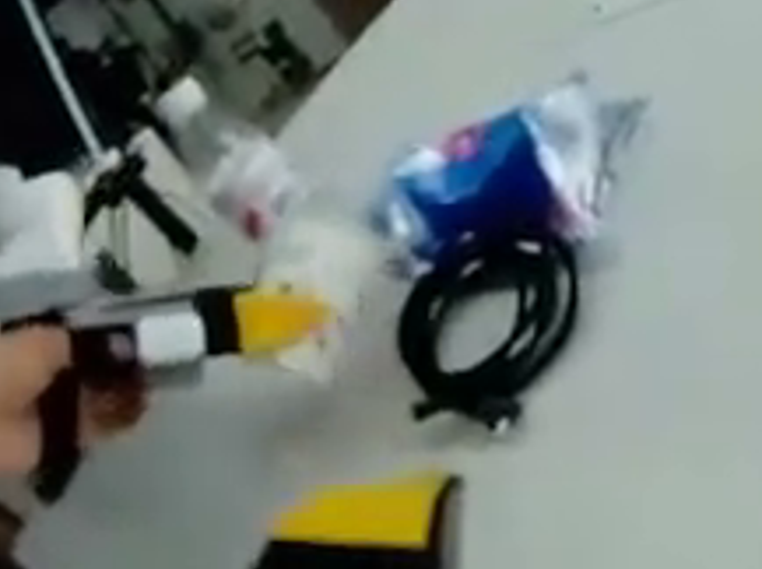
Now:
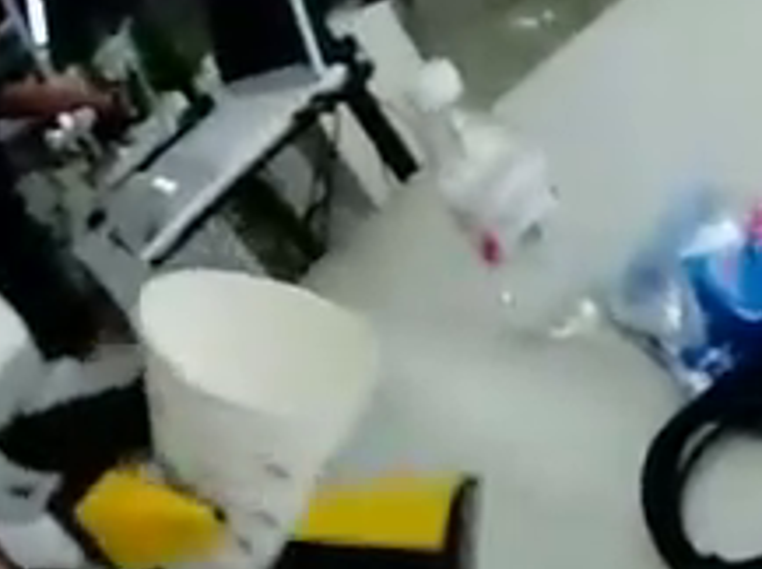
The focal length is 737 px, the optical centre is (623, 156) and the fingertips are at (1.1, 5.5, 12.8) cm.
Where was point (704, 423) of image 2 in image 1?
[439, 294]
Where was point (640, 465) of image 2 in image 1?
[401, 341]
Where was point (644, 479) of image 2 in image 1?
[398, 337]
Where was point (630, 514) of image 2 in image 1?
[399, 376]
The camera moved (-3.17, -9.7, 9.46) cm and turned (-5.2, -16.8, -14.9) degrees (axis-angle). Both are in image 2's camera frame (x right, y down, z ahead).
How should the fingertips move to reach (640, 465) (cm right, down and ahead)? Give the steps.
In image 1: (401, 341)
Lens distortion: significant, but it mostly cancels in the depth
Without the rotation = (401, 341) rotated by (5.2, 16.8, 14.9) degrees = (594, 232)
Disparity in y = 232 - 465 = -233 px
Pixels from centre = 232 - 156 = 76 px
Depth = (focal length * move down - pixels from centre * move ahead) / disparity = (737 * (-9.7) - 76 * 9.46) / (-233) = (-7148.9 - 718.96) / (-233) = -7867.86 / (-233) = 33.8 cm
Right of the camera: about 0.8 cm
Down from the camera: about 15.1 cm
From the fingertips = (right, down, depth) - fingertips = (0.8, 15.1, 33.8) - (1.1, 5.5, 12.8) = (-0.3, 9.6, 21.0) cm
Between the fingers? no
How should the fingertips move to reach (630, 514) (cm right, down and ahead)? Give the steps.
In image 1: (399, 376)
Lens distortion: too large to triangulate
Depth: about 30.6 cm
Right of the camera: about 0.3 cm
Down from the camera: about 16.2 cm
From the fingertips = (right, down, depth) - fingertips = (0.3, 16.2, 30.6) - (1.1, 5.5, 12.8) = (-0.8, 10.7, 17.8) cm
Between the fingers? no
